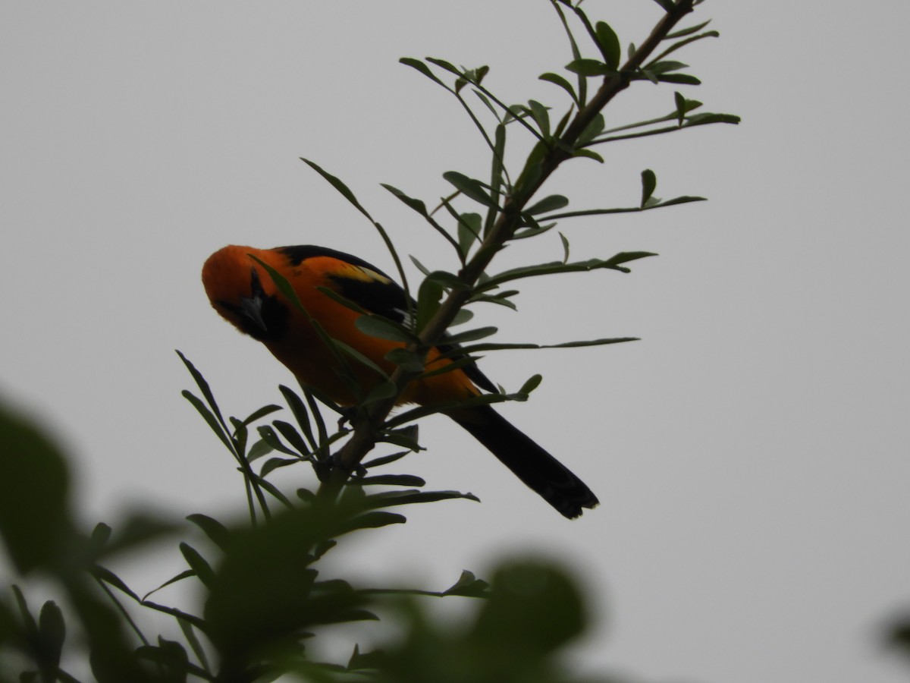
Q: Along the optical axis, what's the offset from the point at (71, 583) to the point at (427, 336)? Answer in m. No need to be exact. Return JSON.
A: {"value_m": 0.20}
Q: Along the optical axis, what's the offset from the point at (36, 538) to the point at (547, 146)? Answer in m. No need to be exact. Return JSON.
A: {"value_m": 0.19}
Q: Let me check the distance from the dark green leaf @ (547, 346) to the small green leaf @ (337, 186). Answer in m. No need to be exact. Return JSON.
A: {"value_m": 0.11}
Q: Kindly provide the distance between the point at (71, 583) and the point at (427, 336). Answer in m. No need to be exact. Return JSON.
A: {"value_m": 0.24}
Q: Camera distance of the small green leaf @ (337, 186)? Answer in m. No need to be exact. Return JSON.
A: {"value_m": 0.60}
